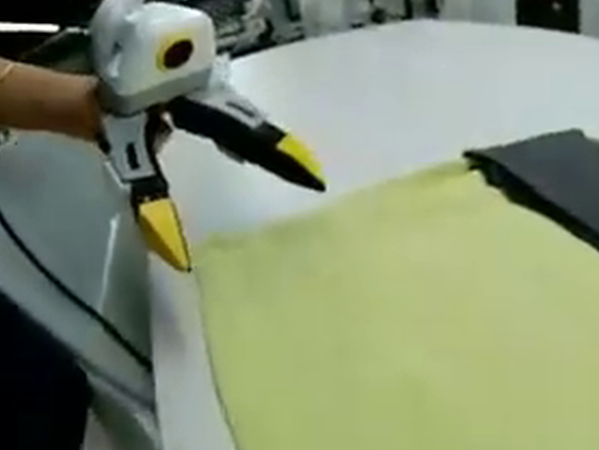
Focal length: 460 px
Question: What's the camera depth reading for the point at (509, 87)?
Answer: 60.7 cm.

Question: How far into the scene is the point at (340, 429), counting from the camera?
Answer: 18.1 cm.

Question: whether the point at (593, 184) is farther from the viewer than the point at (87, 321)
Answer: Yep.

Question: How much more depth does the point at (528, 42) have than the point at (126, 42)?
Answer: 76.1 cm.

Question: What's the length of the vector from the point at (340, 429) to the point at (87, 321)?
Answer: 17.3 cm.

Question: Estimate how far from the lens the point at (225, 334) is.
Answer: 26.3 cm.

